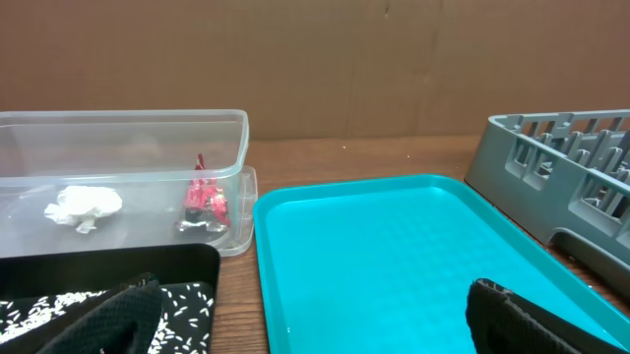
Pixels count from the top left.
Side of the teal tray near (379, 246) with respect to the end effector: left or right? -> right
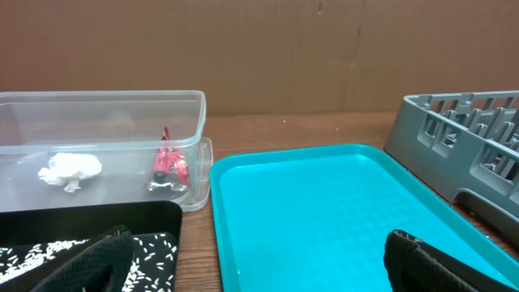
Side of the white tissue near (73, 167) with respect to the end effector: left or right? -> left
